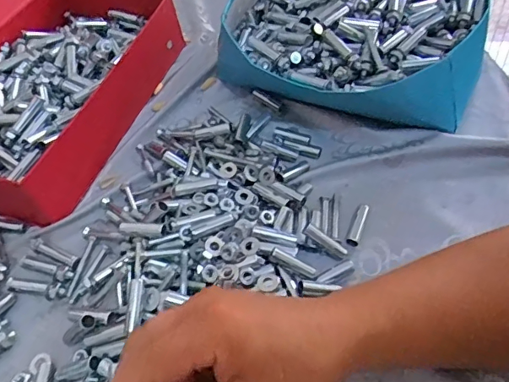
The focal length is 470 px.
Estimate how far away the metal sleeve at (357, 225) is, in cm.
42.0
